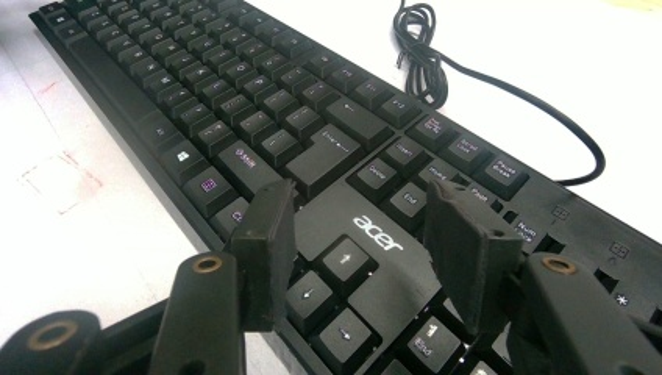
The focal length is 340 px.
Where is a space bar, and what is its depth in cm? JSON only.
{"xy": [130, 100], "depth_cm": 19.0}
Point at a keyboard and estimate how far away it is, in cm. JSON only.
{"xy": [239, 108], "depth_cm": 17.8}
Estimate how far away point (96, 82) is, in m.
0.204
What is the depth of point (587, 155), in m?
0.183
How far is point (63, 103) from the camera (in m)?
0.218
